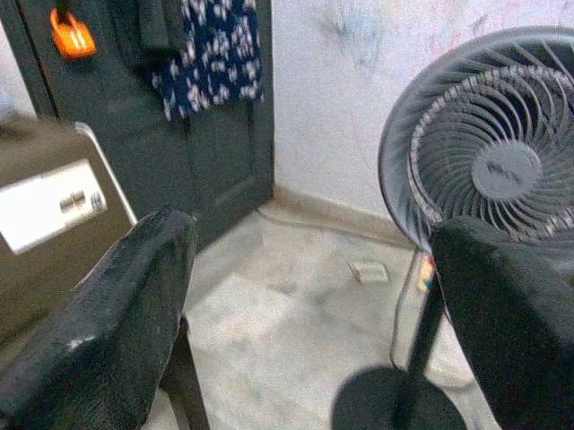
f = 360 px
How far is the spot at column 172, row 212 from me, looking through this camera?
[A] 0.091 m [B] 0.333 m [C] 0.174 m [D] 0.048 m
A
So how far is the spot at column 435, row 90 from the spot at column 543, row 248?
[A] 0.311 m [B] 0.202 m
B
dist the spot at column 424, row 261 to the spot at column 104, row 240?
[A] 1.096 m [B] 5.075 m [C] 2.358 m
A
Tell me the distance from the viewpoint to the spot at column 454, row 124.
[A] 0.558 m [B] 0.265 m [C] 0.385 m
C
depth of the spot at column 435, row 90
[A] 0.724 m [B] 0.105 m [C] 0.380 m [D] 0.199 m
C
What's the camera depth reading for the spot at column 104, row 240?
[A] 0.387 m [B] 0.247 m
A
